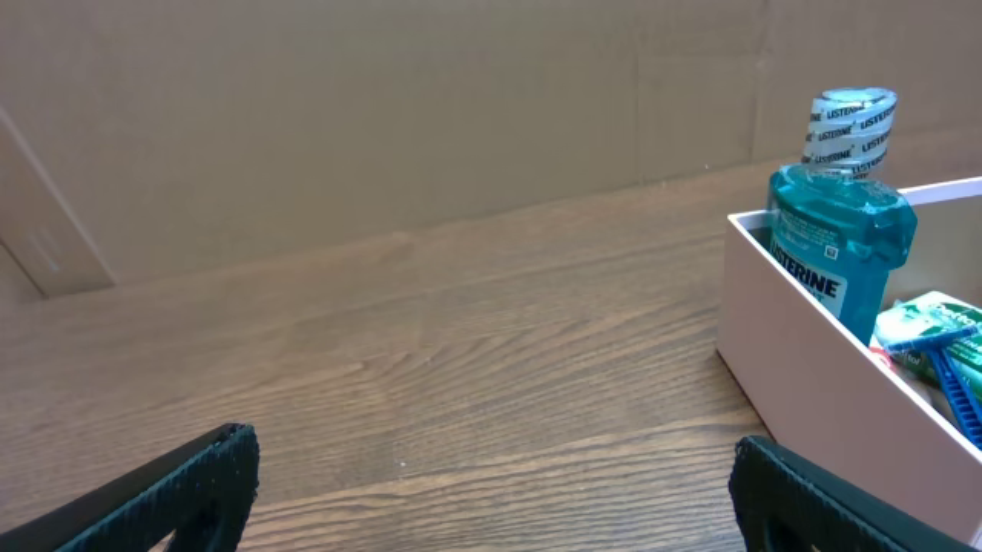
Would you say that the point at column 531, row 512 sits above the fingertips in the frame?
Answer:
no
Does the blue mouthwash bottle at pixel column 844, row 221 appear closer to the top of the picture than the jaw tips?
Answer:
yes
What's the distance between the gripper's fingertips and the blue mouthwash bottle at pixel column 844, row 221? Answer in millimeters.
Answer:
~220 millimeters
